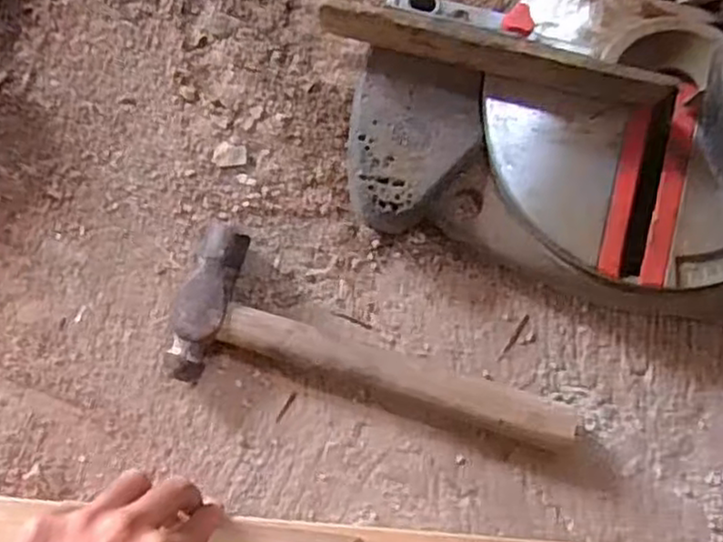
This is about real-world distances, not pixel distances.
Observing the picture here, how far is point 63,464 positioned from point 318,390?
168 mm

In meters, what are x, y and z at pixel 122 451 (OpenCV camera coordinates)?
(-0.152, 0.115, 0.463)

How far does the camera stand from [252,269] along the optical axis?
48.0 cm

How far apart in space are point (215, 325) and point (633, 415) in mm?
272

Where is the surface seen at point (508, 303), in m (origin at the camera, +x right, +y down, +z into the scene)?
(0.097, 0.021, 0.481)

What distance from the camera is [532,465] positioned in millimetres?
463

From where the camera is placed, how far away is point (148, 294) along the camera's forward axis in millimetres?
480

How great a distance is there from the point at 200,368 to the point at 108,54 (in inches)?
8.98

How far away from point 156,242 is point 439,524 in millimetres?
259

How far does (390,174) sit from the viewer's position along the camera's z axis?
450 millimetres

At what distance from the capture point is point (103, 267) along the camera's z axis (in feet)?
1.585

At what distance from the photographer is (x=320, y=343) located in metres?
0.452

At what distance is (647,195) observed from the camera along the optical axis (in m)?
0.449

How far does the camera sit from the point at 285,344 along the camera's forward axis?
45.0 centimetres

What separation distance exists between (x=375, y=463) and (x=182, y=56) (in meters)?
0.303

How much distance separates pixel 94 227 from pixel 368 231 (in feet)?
0.604

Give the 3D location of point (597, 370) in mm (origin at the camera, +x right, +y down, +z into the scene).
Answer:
(152, 64, 472)

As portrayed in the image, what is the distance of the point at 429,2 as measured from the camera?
0.436 m
